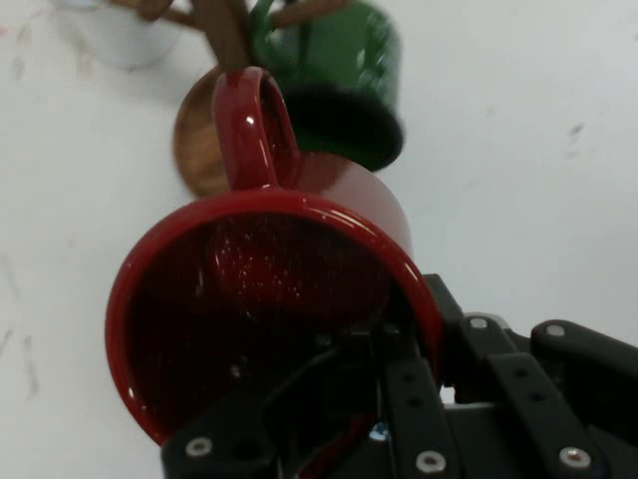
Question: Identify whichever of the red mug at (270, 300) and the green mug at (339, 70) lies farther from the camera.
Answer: The green mug is more distant.

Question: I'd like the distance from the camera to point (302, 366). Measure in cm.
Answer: It's roughly 13.9 centimetres from the lens.

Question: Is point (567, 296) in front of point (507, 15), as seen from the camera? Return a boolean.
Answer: True

